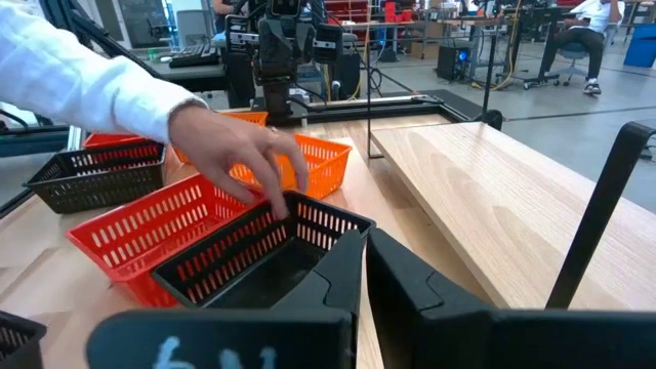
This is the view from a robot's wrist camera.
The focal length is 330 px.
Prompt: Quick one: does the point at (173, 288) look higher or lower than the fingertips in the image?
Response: Lower.

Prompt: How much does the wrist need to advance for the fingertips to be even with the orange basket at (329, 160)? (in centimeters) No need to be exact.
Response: 34 cm.

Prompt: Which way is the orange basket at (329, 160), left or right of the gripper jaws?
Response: Left.

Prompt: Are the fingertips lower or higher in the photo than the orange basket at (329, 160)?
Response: Lower.

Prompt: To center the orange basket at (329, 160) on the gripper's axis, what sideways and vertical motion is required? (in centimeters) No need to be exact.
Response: 1 cm to the left and 7 cm down.

